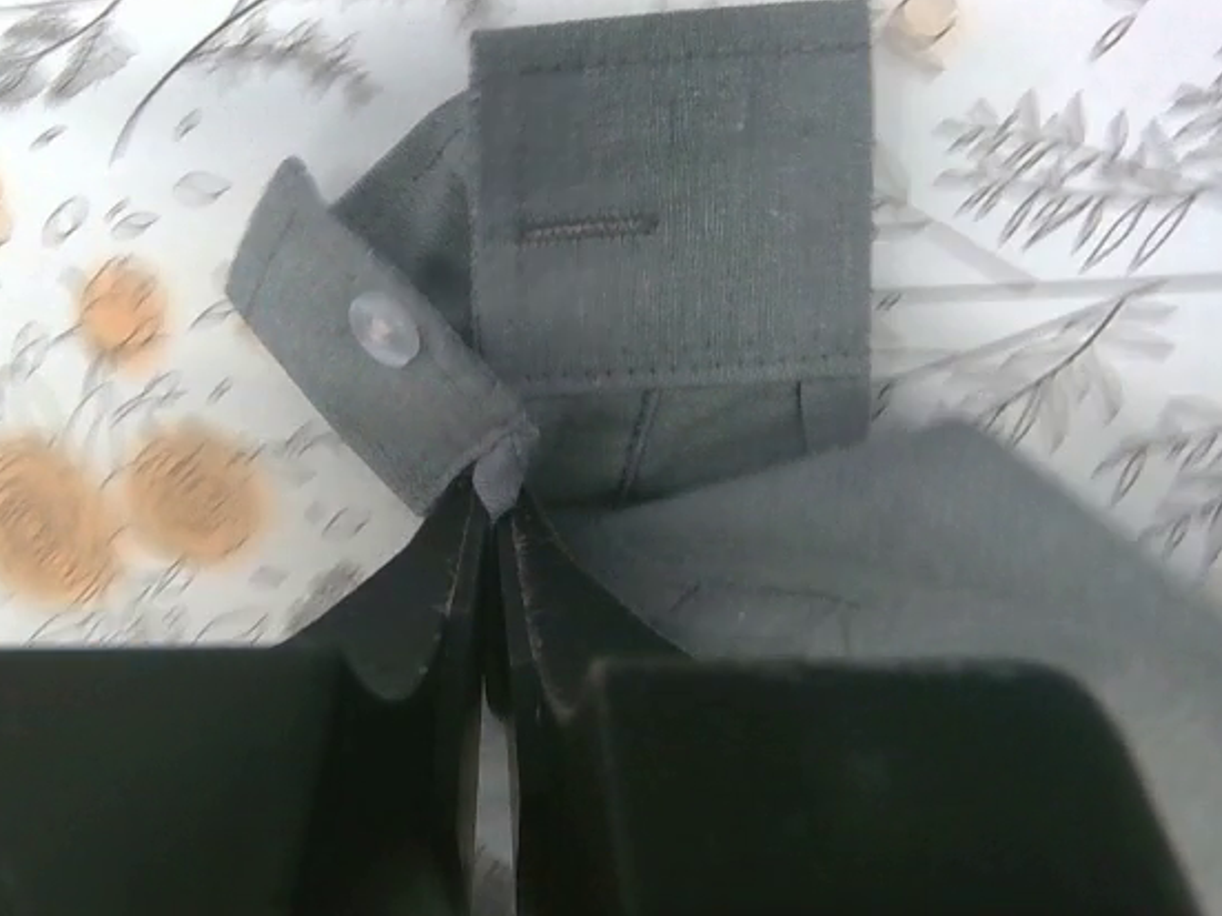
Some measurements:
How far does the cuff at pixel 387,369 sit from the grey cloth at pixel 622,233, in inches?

1.6 inches

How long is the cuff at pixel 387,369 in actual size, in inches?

2.4 inches

